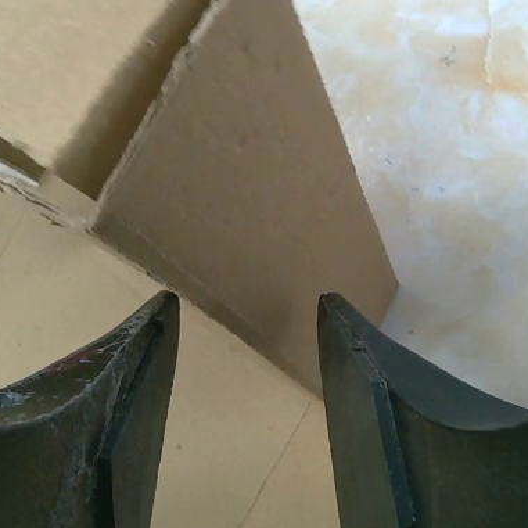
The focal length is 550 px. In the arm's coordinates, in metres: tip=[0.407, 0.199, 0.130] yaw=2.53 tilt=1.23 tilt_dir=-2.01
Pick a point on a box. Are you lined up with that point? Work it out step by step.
Box: pixel (119, 46)
Spot straight below the gripper: (242, 310)
Error right in the image ≈ 0.010 m (as if seen from straight overhead; perspective puts the point's pixel left of the landing spot)
Error up in the image ≈ 0.034 m
Image right, in the arm's axes = (cos(yaw), sin(yaw)) = (cos(2.53), sin(2.53)) = (-0.819, 0.574)
Image up, in the arm's axes = (-sin(yaw), cos(yaw)) = (-0.574, -0.819)
Move = error right × image right + error up × image up = 0.010 × (-0.819, 0.574) + 0.034 × (-0.574, -0.819) = (-0.028, -0.022) m
New position = tip + move = (0.407, 0.199) + (-0.028, -0.022) = (0.379, 0.177) m
Distance to move = √((-0.028)² + (-0.022)²) = 0.036 m
Lined up (within 0.02 m)? 0.036 ≥ 0.02, so no
